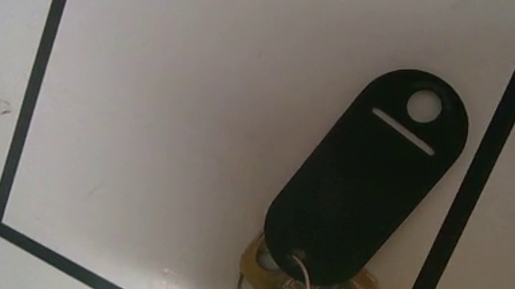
Before I go further, how long is the black tag?
a. 5 cm b. 2 cm c. 22 cm d. 10 cm
=> a
Would the black tag make it through a 5 cm-wide passage?
a. Yes b. No
=> a
